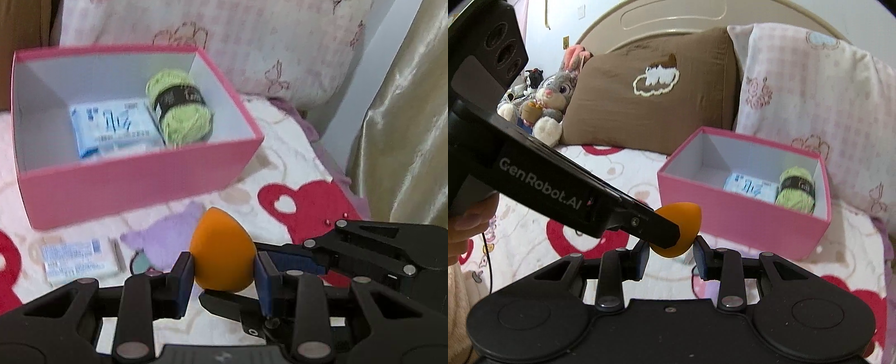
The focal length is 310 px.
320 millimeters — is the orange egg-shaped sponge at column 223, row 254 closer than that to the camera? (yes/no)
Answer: yes
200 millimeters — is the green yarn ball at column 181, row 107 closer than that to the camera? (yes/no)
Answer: no
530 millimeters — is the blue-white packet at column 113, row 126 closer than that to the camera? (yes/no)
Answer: yes
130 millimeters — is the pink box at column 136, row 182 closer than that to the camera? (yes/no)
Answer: no
